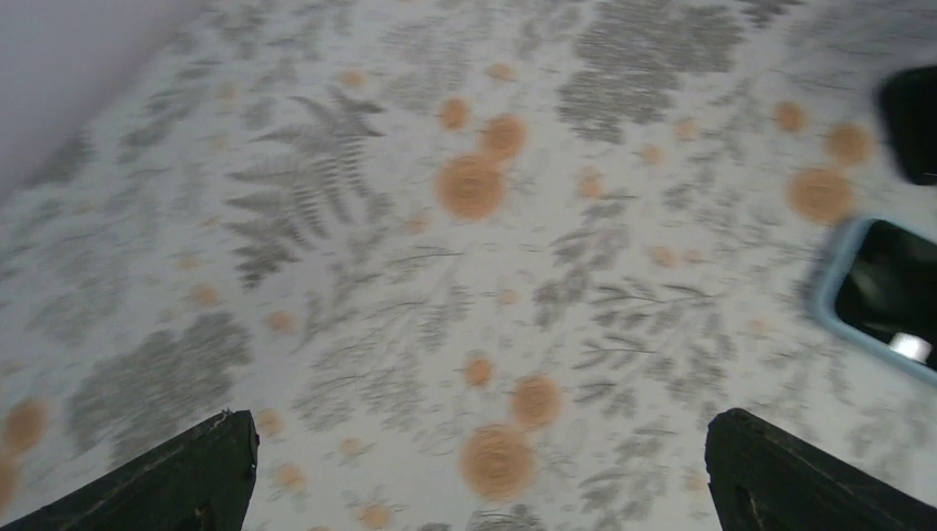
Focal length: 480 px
Input: Question for the scene: gripper goes 10 centimeters ahead in its facing direction — is the black phone located at column 908, row 91 still beyond it? Return a boolean.
Output: True
Input: Question for the scene: gripper goes 30 centimeters ahead in its facing direction — is the pale blue phone case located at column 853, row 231 still beyond it? Return a boolean.
Output: False
Input: alignment move for the black phone located at column 908, row 91? Answer in a sentence.
Output: To line the gripper up with the black phone located at column 908, row 91, it should move 27.7 centimeters to the right and 4.3 centimeters up.
Input: How far do I need to slide sideways to line up with the pale blue phone case? Answer in a sentence.
Output: The TCP must translate sideways to align with the pale blue phone case, by 22.2 centimeters to the right.
